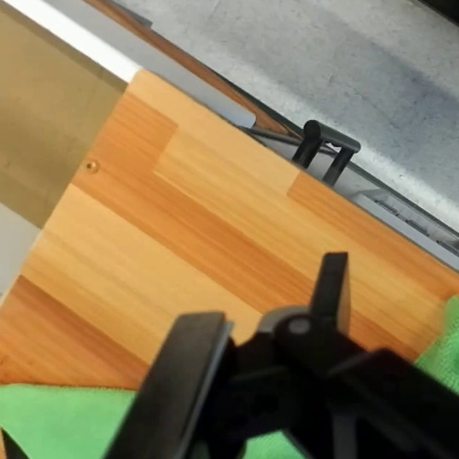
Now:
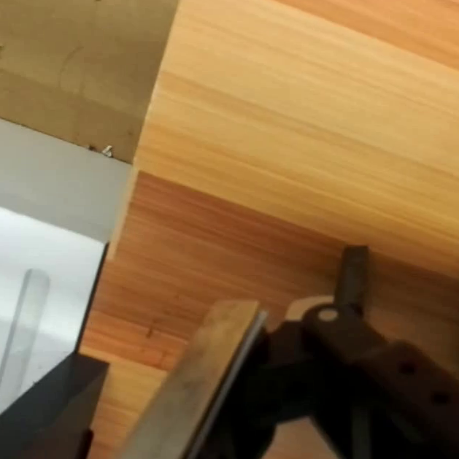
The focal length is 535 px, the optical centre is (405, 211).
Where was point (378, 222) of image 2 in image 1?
[135, 334]
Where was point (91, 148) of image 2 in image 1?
hidden
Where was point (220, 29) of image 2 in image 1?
[80, 215]
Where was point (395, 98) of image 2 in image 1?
[158, 271]
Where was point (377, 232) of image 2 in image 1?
[133, 339]
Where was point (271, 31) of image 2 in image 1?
[104, 222]
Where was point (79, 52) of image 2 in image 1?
[52, 174]
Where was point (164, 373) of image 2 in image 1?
[3, 387]
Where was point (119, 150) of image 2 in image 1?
hidden
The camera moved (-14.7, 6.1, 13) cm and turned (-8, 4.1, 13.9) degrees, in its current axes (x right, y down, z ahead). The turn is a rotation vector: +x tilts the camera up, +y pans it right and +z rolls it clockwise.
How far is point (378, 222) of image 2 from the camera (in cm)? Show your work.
Match in image 1: (135, 334)
Lens distortion: small
Corrected for the turn = (135, 334) rotated by (8, -4.1, -13.9) degrees = (124, 327)
Shift in x = 124 - 378 = -254 px
Pixels from centre = 124 - 405 = -281 px
Depth = (focal length * move right - pixels from centre * move ahead) / shift = (535 * (-14.7) - (-281) * 13) / (-254) = (-7864.5 - (-3653)) / (-254) = -4211.5 / (-254) = 16.6 cm
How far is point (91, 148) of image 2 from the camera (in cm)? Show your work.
Match in image 1: hidden, so can't triangulate
Estimated depth ≈ 26.6 cm
